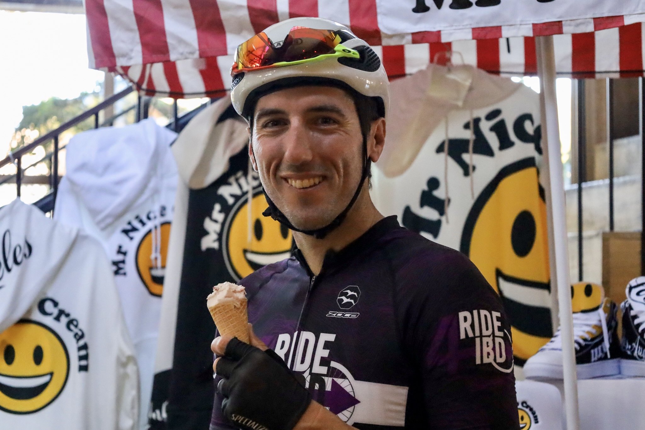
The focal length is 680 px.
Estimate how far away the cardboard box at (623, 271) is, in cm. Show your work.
Opposite edges: (618, 231), (618, 304)
Actual size ≈ 35.6 cm
Apparent size = 304 − 231 = 73 px
Depth = focal length × actual size / apparent size = 680 × 35.6 / 73 = 331.6 cm
